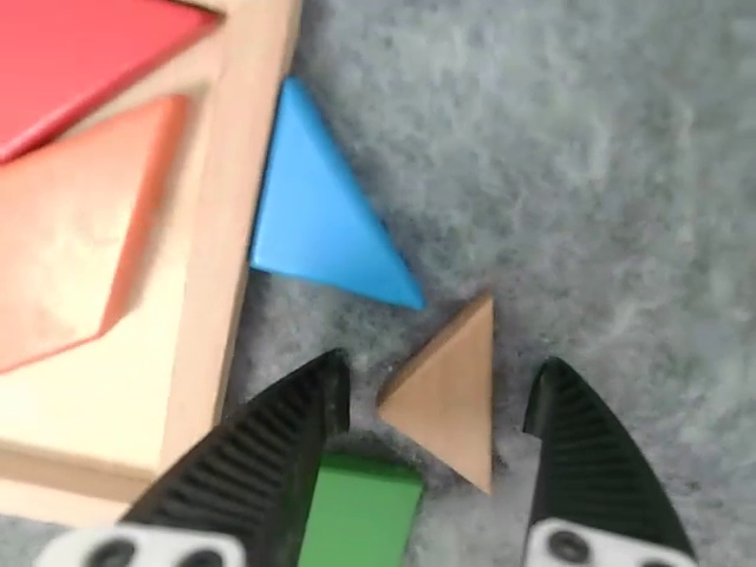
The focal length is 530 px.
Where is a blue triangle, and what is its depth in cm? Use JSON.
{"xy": [314, 219], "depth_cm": 9.9}
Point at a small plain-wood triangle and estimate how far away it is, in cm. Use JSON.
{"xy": [448, 403], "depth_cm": 11.0}
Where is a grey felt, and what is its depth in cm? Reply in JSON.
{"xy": [568, 154], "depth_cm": 10.2}
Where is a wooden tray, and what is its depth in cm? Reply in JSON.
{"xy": [242, 214], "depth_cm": 10.0}
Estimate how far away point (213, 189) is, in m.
0.10
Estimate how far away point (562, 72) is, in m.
0.10
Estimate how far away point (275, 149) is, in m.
0.10
